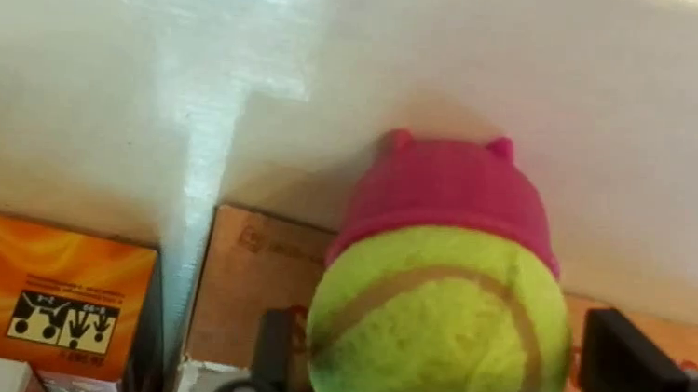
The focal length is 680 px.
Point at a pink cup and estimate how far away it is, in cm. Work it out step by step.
Location: (453, 184)
Edge pixels: (350, 196), (544, 209)
Span in the image = sqrt((544 - 350)**2 + (209 - 196)**2) = 194 px
Physical span ~ 5.0 cm
Depth = focal length * physical span / span in the image = 680 * 5.0 / 194 = 17.5 cm
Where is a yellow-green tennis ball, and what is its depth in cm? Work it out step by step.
Location: (437, 354)
Edge pixels: (308, 341), (568, 359)
Span in the image = sqrt((568 - 308)**2 + (359 - 341)**2) = 261 px
Physical span ~ 6.1 cm
Depth = focal length * physical span / span in the image = 680 * 6.1 / 261 = 15.9 cm
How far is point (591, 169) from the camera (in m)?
0.185
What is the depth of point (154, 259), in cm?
25.3
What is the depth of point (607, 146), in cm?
17.6
